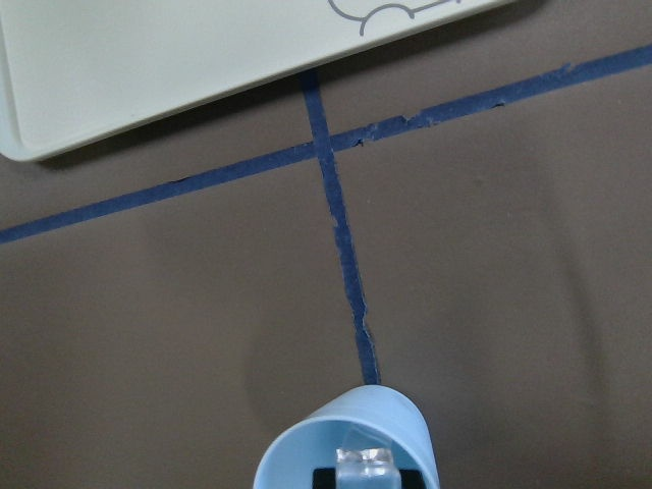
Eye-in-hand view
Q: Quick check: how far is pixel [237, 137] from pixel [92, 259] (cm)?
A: approximately 12.9 centimetres
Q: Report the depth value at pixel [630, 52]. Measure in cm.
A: approximately 23.3 centimetres
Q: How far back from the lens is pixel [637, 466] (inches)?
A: approximately 9.0 inches
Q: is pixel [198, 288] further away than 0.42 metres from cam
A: no
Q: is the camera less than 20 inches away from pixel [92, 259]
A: yes
